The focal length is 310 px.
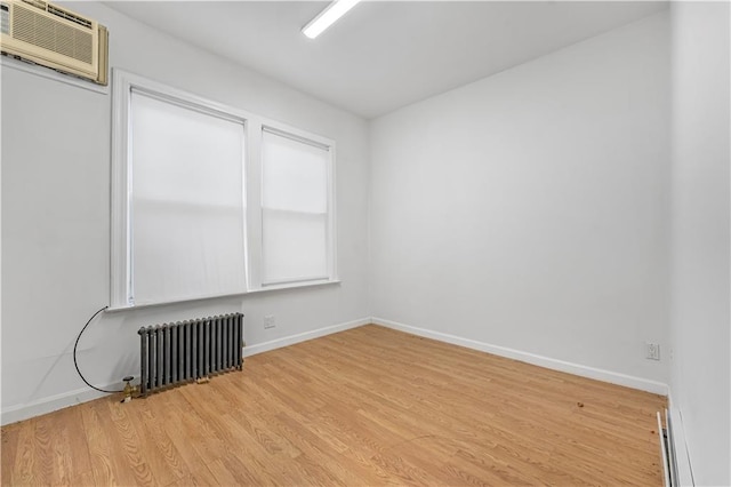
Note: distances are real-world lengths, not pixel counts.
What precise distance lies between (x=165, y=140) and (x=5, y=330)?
1.78m

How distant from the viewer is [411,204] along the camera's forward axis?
13.9 ft

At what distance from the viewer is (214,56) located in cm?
310

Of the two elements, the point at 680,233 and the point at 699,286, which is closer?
the point at 699,286

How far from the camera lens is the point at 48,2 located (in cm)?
215

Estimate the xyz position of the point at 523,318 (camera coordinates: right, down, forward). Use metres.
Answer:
(1.64, 0.78, 3.19)

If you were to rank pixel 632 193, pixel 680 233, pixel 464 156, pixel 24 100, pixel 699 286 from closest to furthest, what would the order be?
pixel 699 286 < pixel 680 233 < pixel 24 100 < pixel 632 193 < pixel 464 156

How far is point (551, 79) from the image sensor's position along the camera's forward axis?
303 centimetres

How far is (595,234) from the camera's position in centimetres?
276

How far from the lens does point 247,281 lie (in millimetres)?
3309

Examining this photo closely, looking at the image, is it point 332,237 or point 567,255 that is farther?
point 332,237

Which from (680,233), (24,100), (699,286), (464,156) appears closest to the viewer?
(699,286)

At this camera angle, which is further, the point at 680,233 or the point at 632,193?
the point at 632,193

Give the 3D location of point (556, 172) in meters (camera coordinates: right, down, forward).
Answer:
(1.86, -0.69, 2.98)

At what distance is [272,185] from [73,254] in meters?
1.87

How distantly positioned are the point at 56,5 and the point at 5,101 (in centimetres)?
79

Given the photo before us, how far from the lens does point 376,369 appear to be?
297 cm

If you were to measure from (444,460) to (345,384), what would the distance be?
112cm

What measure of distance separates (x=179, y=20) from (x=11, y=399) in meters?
3.09

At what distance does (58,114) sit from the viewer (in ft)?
7.35

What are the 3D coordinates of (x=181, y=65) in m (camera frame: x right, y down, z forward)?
(-1.73, -1.66, 2.87)

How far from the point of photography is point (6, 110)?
205 cm

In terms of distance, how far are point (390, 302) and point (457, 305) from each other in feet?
3.53
